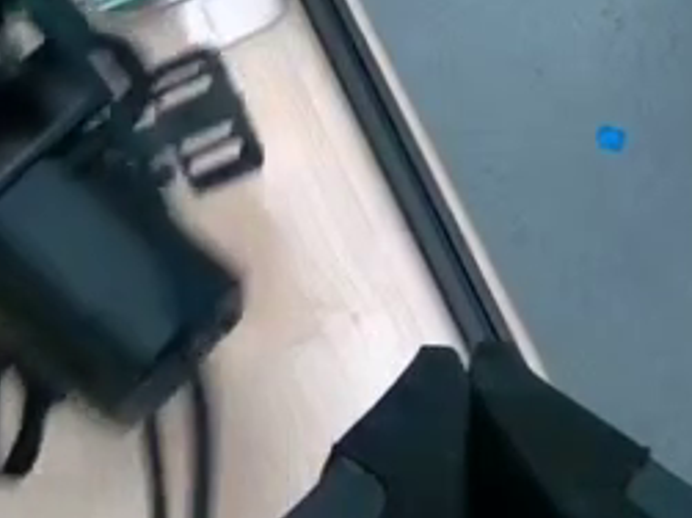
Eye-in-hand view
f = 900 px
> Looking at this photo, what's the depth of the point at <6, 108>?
225 mm
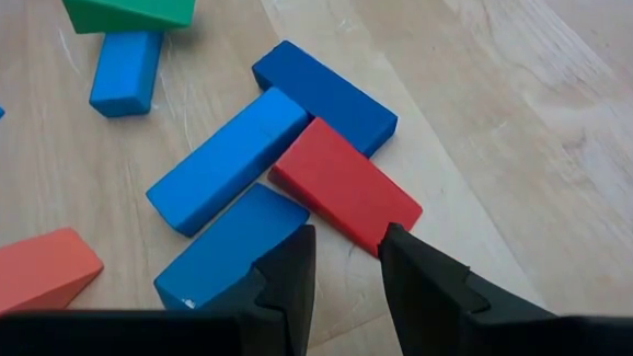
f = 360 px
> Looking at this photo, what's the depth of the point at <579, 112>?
163 mm
